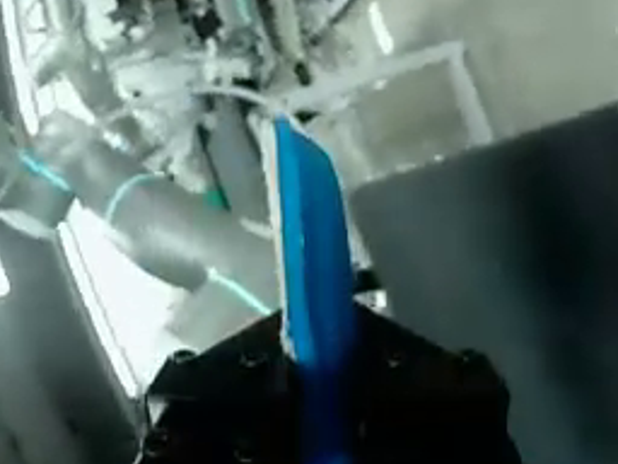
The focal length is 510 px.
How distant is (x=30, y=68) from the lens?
1.16 metres

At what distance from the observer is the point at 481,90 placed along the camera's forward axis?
4.807 feet

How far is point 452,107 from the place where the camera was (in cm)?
159.2

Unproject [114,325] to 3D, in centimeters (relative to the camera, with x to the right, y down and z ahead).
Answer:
(-186.4, 96.2, 468.3)

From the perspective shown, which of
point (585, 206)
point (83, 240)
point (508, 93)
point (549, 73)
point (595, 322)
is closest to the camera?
point (585, 206)

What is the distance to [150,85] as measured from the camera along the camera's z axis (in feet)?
13.37

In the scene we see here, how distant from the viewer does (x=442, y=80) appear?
1.58m

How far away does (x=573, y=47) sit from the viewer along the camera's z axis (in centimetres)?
103.8

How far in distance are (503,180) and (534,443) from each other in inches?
12.24

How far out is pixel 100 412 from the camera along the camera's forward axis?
5.02 meters

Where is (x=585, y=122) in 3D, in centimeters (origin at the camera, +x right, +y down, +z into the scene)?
(16.3, -5.8, 26.5)

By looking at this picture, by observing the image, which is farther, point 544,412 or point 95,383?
point 95,383

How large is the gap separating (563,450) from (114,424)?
5640 mm

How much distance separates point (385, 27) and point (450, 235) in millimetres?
1554

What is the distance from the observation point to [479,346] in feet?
1.72

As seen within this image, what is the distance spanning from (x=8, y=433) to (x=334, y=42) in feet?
12.69

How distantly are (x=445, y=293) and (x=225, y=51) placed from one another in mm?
3095

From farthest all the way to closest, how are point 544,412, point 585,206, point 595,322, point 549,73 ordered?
point 549,73
point 544,412
point 595,322
point 585,206

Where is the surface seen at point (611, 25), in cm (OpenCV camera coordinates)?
(66.2, -41.7, 90.0)

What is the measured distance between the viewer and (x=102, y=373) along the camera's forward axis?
497.5cm

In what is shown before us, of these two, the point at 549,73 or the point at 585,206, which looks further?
the point at 549,73

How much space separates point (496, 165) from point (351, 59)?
1.98 m
